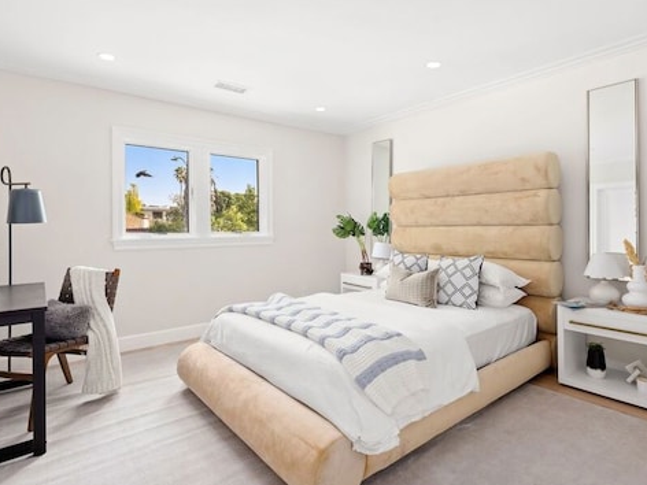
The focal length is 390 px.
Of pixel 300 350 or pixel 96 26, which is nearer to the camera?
pixel 300 350

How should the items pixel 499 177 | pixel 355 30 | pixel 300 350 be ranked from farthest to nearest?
pixel 499 177, pixel 355 30, pixel 300 350

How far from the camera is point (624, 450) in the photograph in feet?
6.71

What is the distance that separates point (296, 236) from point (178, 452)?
320 cm

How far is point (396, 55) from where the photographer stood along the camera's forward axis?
10.00ft

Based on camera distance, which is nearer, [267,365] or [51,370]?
[267,365]

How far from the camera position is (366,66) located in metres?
3.28

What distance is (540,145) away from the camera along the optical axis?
331 centimetres

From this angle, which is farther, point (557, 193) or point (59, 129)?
point (59, 129)

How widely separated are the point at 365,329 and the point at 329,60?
2210mm

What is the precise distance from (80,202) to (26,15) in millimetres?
1614

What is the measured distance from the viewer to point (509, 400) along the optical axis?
8.86 ft

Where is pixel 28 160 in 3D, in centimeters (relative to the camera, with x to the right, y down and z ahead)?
(-251, -70, 354)

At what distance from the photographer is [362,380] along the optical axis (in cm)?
185

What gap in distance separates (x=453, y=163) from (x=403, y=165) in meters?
0.70

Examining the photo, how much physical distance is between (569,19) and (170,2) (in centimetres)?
256

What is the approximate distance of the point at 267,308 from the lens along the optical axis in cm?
286

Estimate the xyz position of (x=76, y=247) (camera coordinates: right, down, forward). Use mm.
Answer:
(-2234, 37, 3772)

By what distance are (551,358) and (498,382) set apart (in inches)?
33.0

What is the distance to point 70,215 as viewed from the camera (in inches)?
147

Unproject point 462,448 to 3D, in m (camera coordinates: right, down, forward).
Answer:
(0.77, 1.13, 2.15)

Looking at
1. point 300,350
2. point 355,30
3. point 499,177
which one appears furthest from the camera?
point 499,177

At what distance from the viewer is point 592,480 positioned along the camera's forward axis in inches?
72.1
